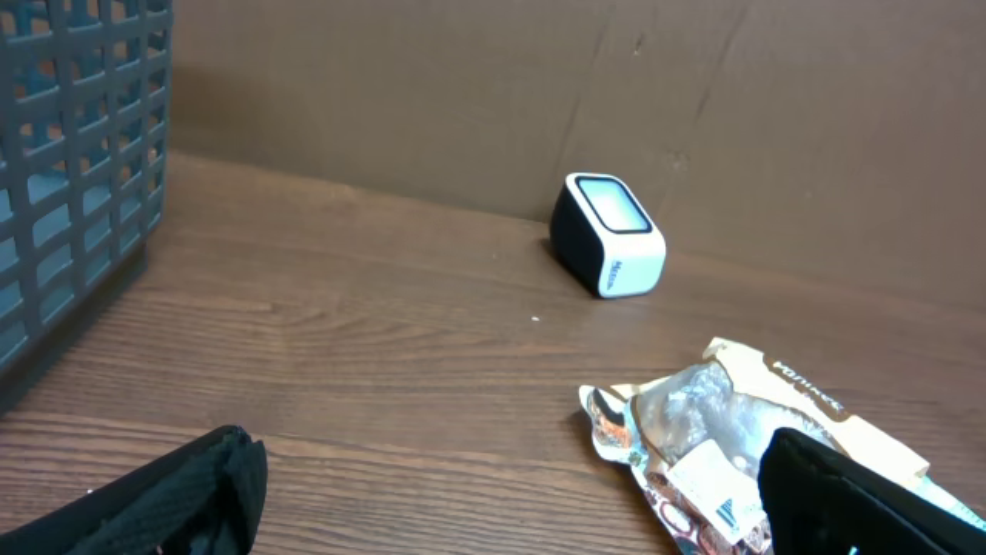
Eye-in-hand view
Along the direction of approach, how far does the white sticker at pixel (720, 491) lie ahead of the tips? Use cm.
around 13.2 centimetres
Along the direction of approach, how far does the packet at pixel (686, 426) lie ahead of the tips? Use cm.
around 18.0 centimetres
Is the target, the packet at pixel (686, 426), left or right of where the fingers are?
right
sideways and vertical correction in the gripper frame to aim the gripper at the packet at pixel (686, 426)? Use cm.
12.5 centimetres right; 15.8 centimetres down
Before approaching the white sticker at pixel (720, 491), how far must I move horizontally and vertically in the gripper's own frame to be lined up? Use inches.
5.1 inches right; 6.4 inches down
